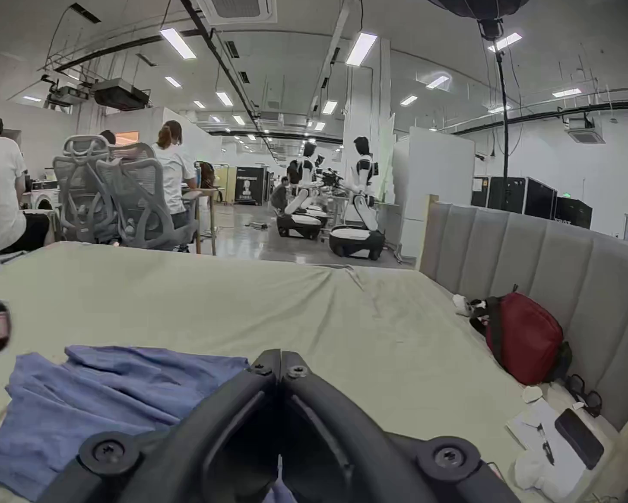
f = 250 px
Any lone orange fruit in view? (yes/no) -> No.
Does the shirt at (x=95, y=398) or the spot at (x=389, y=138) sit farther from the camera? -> The spot at (x=389, y=138).
